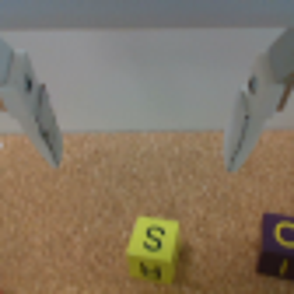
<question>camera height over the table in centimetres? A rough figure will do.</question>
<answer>27 cm</answer>
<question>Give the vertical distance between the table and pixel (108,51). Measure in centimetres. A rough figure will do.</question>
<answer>9 cm</answer>
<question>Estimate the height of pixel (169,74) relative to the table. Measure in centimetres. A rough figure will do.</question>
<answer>6 cm</answer>
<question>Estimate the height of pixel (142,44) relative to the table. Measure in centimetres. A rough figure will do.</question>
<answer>9 cm</answer>
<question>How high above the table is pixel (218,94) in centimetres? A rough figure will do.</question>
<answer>4 cm</answer>
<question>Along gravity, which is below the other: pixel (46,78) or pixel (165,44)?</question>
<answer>Pixel (46,78)</answer>
